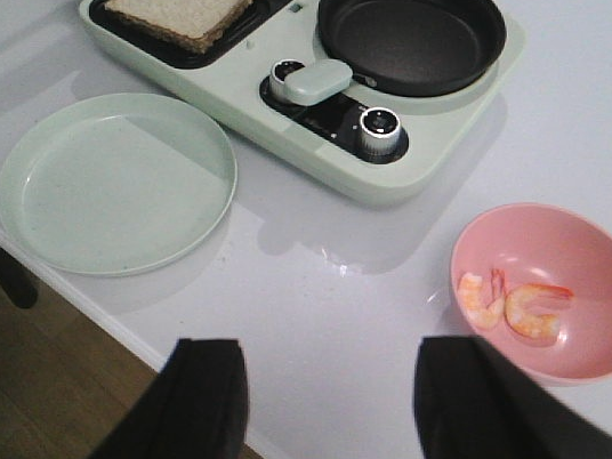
Q: Range to pixel column 564, row 345? [centimetres] Return JSON.
A: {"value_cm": 39.9}
Q: What's the camera depth reading for pixel column 254, row 423? [centimetres] Return JSON.
A: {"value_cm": 37.7}
Q: Report the depth value at pixel column 505, row 27. [centimetres] Return JSON.
A: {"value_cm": 48.8}
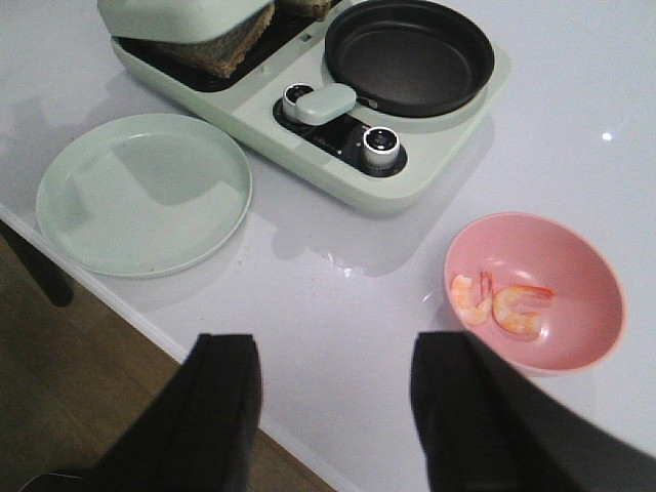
Q: Range to pixel column 364, row 133? [centimetres] Return JSON.
A: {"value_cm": 42.1}
Q: What's the camera depth reading for pixel column 362, row 256? [centimetres] Return JSON.
A: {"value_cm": 45.0}
Q: Report the depth value at pixel column 606, row 421. [centimetres] Return JSON.
A: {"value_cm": 38.2}
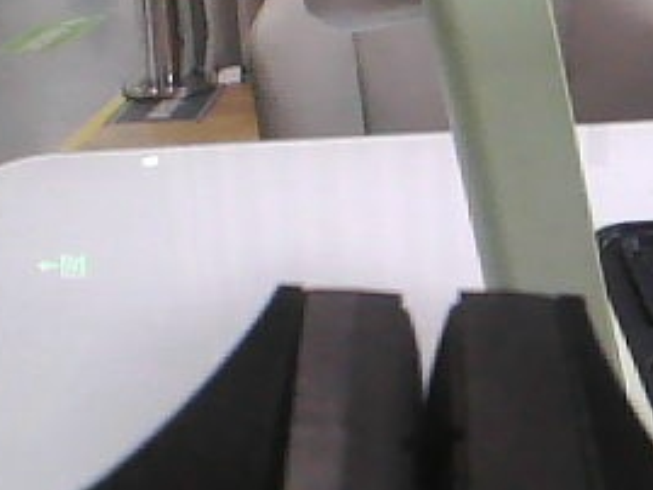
Q: Range to pixel column 430, row 483? [centimetres] Return JSON.
A: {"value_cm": 9.0}
Q: What's the camera depth reading for pixel column 299, row 391? [centimetres] Return JSON.
A: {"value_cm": 9.8}
Q: Report the depth value at pixel column 375, row 98. [centimetres] Return JSON.
A: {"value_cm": 136.0}
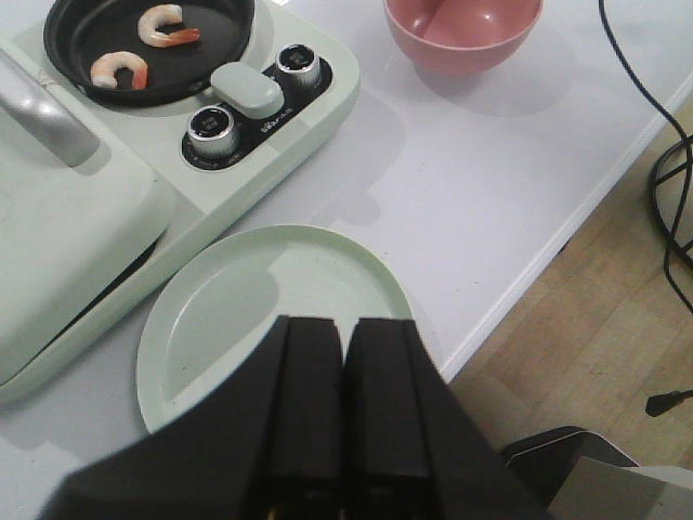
Q: Range to pixel column 224, row 257? [centimetres] Return JSON.
A: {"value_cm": 38.9}
Q: What's the camera depth reading for pixel column 562, row 301? [centimetres] Return JSON.
A: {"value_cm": 125.1}
Q: Report the depth value at pixel column 278, row 53. [centimetres] Return JSON.
A: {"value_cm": 39.9}
